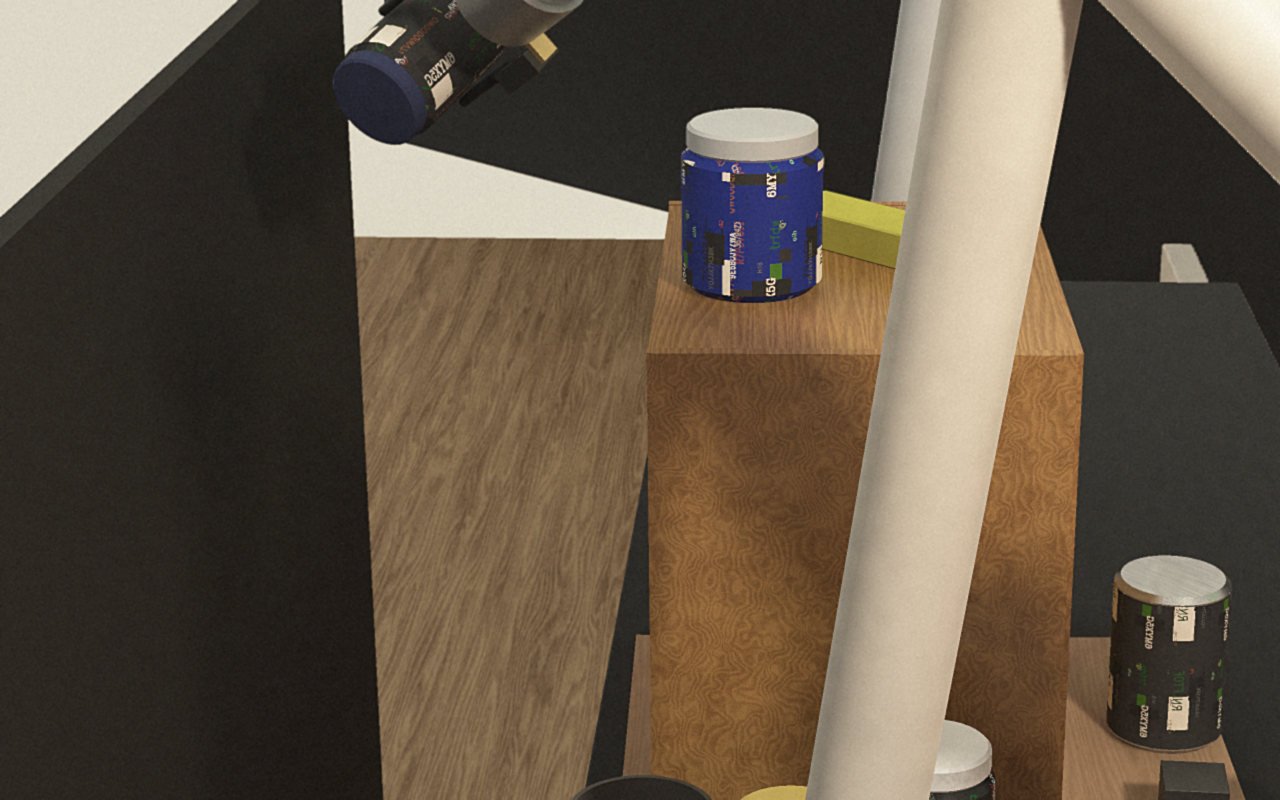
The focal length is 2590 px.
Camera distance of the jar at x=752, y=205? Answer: 150 centimeters
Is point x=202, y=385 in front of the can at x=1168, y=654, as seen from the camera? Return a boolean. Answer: false
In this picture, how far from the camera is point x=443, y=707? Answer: 383 centimeters
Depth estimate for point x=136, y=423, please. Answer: 183 centimeters
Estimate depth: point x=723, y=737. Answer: 152 centimeters
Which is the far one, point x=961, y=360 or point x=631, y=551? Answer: point x=631, y=551
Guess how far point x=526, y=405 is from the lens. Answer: 505 centimeters
